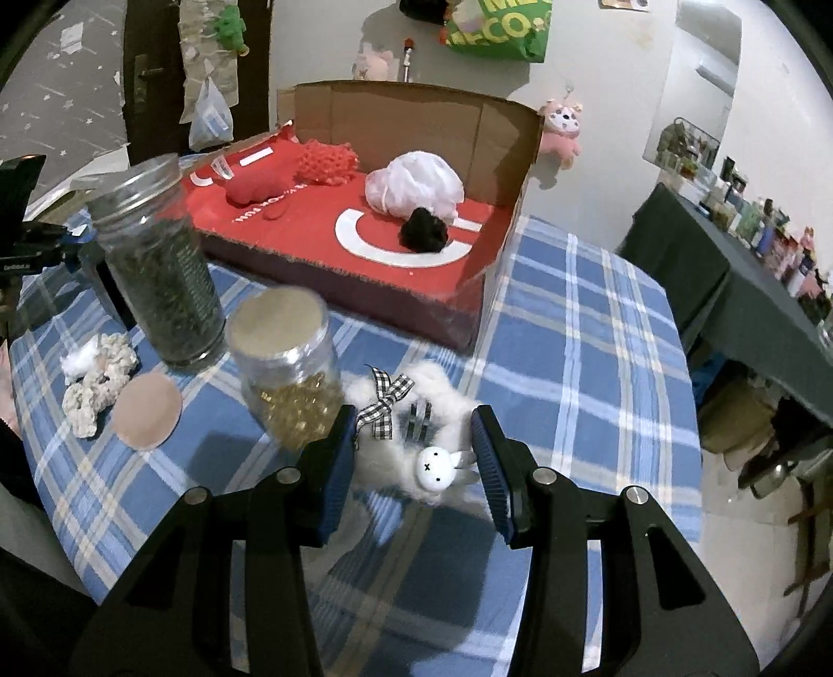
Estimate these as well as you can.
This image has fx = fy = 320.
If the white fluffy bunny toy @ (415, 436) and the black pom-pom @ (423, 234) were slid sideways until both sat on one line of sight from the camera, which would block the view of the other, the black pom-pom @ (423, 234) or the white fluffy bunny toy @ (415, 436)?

the white fluffy bunny toy

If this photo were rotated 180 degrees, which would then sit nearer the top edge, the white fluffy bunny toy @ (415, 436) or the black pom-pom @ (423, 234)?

the white fluffy bunny toy

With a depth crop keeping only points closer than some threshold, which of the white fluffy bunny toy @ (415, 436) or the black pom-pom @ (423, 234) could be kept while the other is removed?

the white fluffy bunny toy

